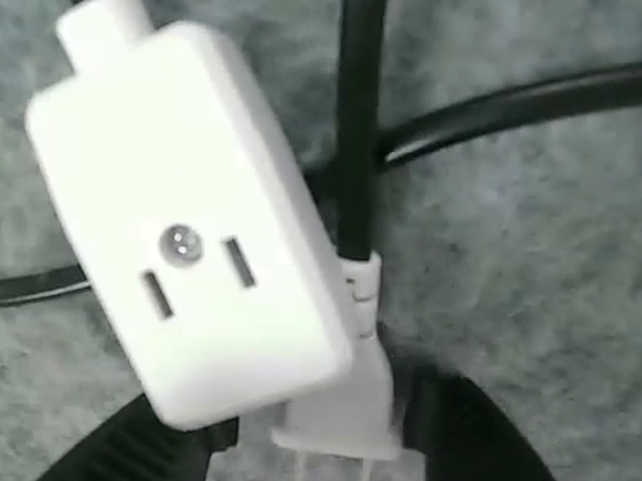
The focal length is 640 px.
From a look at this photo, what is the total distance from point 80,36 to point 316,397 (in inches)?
2.92

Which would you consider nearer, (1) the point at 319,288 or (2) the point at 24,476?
(1) the point at 319,288

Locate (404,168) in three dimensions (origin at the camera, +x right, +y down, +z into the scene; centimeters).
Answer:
(1.3, -1.2, 10.5)

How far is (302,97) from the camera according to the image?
10.2 centimetres

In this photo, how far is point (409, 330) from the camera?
11.9cm

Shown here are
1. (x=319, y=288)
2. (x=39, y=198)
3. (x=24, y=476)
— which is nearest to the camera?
(x=319, y=288)

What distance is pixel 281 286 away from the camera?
89 mm

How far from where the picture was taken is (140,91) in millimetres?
84

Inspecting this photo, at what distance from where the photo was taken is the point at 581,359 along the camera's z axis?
0.389 ft

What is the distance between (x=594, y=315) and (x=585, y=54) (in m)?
0.045

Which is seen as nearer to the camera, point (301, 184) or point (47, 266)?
point (301, 184)

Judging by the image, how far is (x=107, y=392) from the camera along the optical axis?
13.1 centimetres

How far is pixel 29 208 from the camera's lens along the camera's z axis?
0.113 metres

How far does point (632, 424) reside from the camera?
0.124 meters

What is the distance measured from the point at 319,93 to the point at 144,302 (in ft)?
0.138

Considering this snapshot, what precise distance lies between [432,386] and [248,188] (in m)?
0.057

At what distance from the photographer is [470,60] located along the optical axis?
0.098 m

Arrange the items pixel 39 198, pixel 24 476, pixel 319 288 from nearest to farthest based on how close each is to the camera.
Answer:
pixel 319 288
pixel 39 198
pixel 24 476

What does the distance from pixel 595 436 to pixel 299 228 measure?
0.257ft

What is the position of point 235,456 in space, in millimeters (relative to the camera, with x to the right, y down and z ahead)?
(-18, 47, 137)

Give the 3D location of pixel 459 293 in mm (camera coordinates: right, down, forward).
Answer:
(24, 9, 114)

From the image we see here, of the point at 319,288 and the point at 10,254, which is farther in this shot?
the point at 10,254

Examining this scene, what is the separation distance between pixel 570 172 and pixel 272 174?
4.9 centimetres
